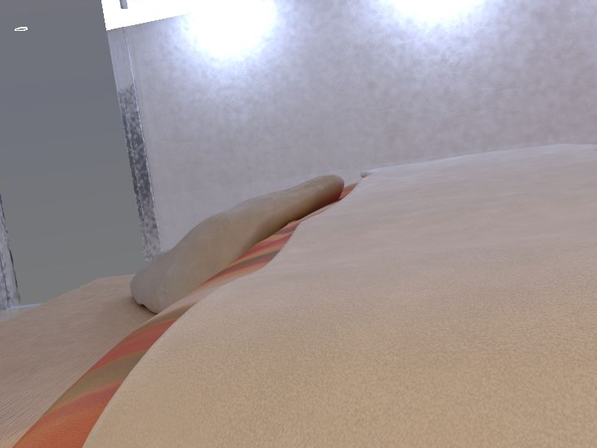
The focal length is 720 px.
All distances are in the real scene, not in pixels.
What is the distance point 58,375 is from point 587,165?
86 cm

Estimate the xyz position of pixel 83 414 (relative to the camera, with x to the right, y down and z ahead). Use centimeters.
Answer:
(-12, 11, 39)

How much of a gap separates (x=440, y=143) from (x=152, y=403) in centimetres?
301

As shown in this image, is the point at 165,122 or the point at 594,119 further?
the point at 165,122

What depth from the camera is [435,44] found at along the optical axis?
320 centimetres

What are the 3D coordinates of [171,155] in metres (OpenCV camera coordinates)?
(-0.62, -0.33, 3.47)

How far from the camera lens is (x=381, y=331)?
37 cm

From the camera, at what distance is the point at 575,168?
1073mm

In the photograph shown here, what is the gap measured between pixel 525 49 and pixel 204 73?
1.43m

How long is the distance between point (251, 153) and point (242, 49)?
1.60 ft

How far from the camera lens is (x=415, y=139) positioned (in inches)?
128

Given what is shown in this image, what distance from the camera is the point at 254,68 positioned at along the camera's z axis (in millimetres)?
3349

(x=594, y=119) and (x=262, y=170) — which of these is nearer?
(x=594, y=119)

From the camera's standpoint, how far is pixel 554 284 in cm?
39

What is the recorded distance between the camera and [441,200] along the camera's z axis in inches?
34.0

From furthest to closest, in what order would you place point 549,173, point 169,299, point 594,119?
point 594,119
point 169,299
point 549,173

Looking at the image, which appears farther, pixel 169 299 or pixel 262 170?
pixel 262 170

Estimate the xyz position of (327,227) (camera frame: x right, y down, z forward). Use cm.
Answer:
(3, 0, 75)

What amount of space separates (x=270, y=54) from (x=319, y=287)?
3.00 metres

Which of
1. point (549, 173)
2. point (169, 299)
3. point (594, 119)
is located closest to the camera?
point (549, 173)

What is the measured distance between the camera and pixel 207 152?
3.44 m

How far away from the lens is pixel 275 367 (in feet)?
1.18

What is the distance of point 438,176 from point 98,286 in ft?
3.53
